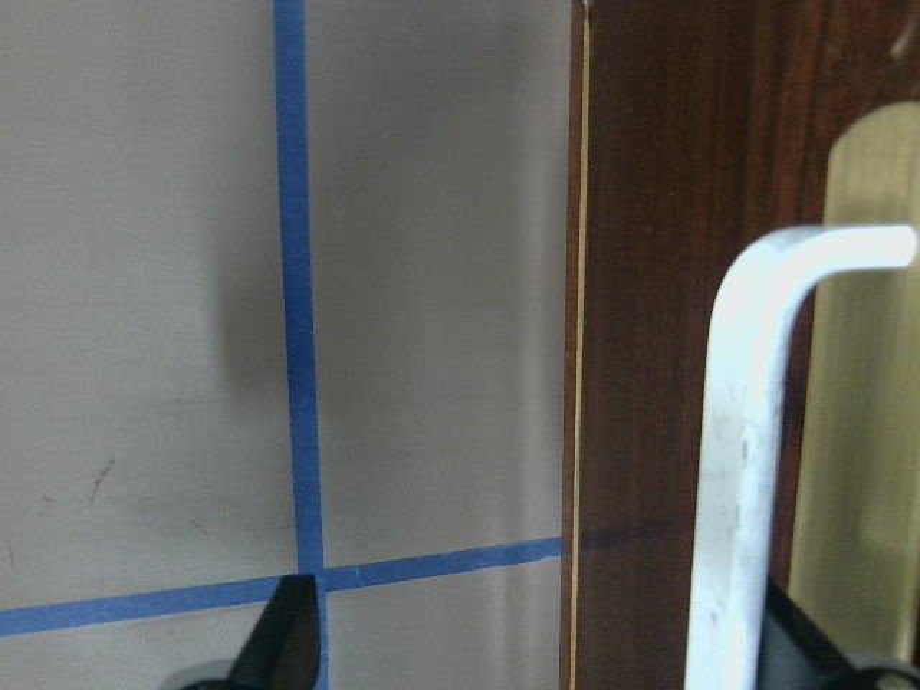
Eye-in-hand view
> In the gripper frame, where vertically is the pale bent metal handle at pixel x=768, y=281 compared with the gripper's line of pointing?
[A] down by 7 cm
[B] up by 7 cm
B
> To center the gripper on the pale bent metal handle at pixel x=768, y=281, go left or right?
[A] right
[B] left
A
